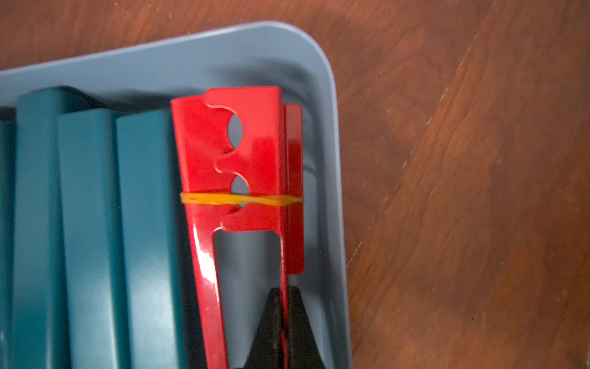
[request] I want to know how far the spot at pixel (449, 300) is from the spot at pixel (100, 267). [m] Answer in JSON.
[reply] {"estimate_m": 0.162}
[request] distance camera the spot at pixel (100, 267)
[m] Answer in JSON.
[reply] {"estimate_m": 0.087}
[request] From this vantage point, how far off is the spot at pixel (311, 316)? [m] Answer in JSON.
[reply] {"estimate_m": 0.113}
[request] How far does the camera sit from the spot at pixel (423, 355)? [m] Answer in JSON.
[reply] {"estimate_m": 0.110}
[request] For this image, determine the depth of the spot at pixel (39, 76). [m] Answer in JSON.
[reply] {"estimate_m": 0.091}
